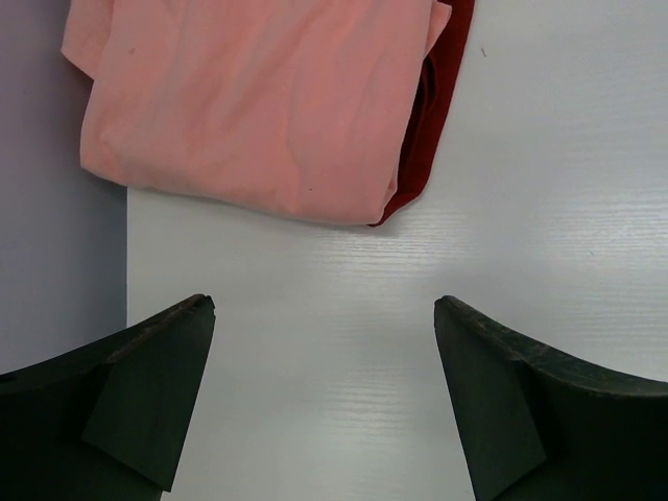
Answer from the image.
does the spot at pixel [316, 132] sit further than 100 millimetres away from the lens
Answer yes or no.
Yes

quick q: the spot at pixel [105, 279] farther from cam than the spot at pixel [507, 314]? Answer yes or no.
Yes

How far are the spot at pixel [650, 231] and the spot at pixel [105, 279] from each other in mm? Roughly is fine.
392 millimetres

